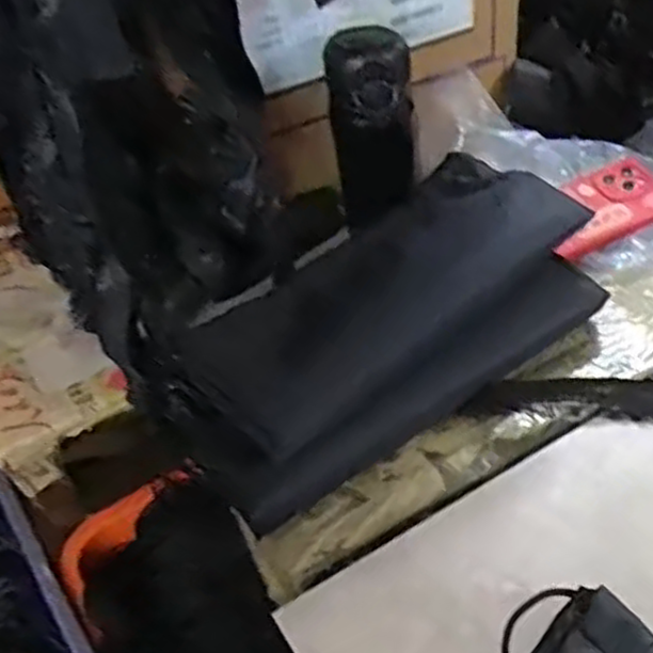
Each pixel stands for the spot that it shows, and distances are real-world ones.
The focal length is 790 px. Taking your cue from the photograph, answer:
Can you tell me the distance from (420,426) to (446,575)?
111 mm

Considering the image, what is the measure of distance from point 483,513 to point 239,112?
0.32m

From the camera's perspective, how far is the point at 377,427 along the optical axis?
50.5 cm

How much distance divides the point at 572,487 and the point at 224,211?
31.8cm

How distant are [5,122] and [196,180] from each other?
0.11m

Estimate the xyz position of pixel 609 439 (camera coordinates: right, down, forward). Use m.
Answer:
(0.185, 0.073, 0.485)

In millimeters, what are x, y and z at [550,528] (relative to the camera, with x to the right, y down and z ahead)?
(135, 122, 449)

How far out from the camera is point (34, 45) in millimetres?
467

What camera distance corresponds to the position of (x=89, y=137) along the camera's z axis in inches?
20.24

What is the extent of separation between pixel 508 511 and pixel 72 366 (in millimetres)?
635

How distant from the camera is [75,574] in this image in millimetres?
943

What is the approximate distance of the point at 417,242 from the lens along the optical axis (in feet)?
1.84

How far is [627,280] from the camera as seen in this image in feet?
1.95

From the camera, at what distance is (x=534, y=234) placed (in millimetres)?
536

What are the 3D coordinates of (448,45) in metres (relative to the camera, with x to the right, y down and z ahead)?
(0.105, -0.226, 0.664)

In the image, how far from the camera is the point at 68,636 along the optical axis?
901mm

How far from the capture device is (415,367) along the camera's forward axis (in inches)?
19.89

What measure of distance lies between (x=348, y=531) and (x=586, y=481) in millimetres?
151
